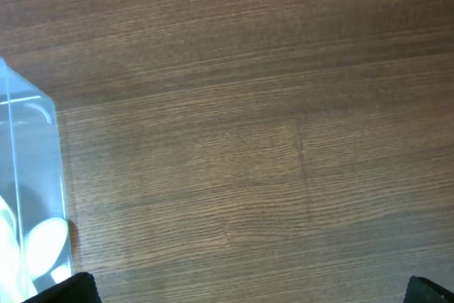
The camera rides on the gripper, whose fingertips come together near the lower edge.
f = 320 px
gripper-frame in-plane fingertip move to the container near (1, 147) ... 22.3 centimetres to the left / 2.3 centimetres down.
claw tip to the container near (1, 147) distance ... 29.3 centimetres.
